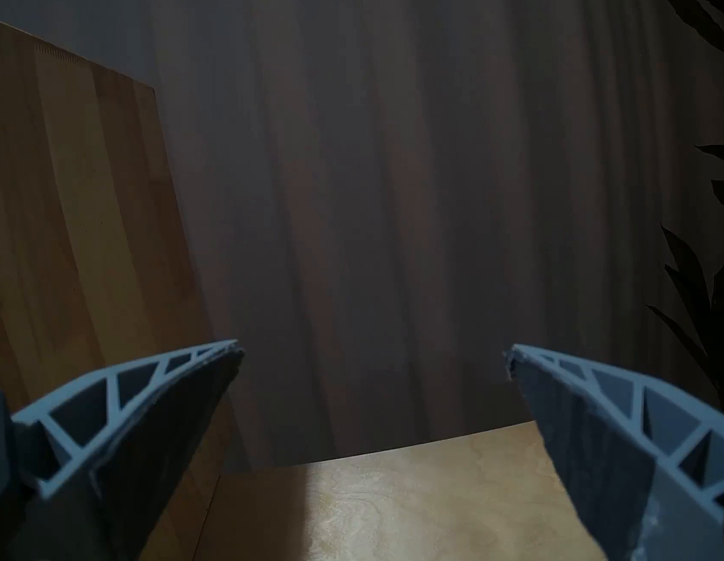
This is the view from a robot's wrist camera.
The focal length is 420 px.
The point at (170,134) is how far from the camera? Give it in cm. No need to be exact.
I'd estimate 87 cm.
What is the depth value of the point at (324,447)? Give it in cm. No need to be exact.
It's 108 cm away.
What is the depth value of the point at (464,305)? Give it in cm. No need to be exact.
It's roughly 98 cm from the lens.
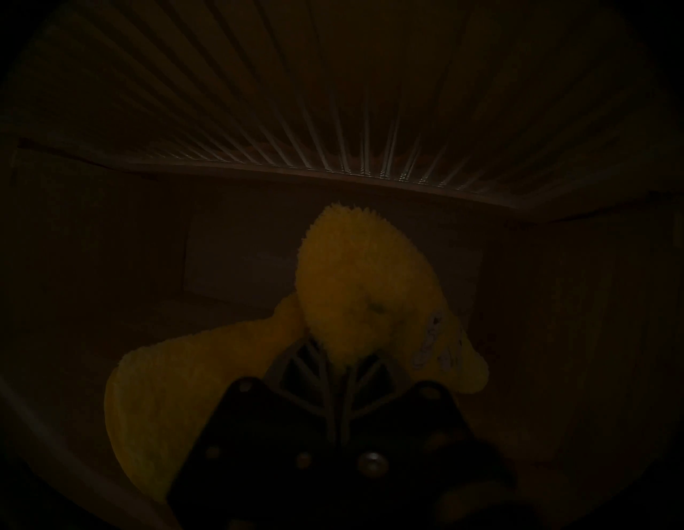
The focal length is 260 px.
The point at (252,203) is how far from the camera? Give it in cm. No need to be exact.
I'd estimate 31 cm.
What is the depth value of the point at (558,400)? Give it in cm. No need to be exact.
It's 13 cm away.
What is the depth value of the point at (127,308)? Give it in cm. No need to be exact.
It's roughly 25 cm from the lens.
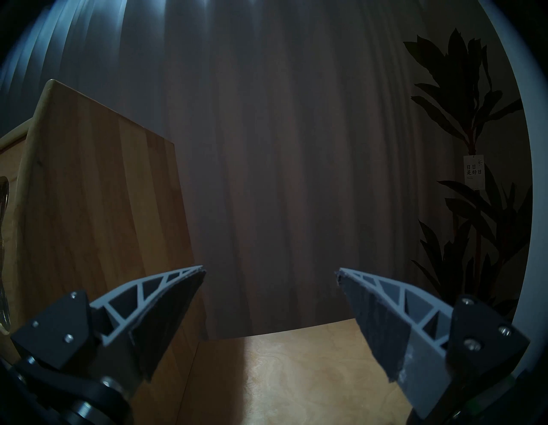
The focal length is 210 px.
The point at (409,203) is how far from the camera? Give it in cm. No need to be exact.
I'd estimate 96 cm.
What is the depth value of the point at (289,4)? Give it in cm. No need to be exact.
It's 82 cm away.
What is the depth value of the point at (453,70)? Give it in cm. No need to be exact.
It's roughly 58 cm from the lens.
